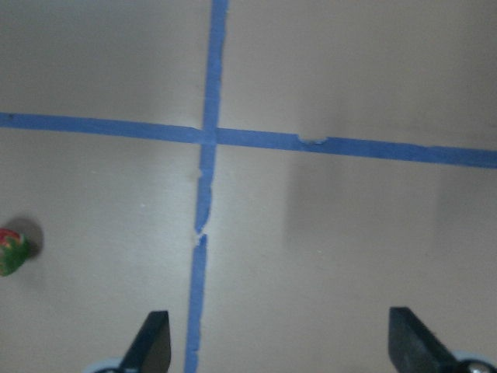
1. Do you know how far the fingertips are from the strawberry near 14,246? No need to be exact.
0.20m
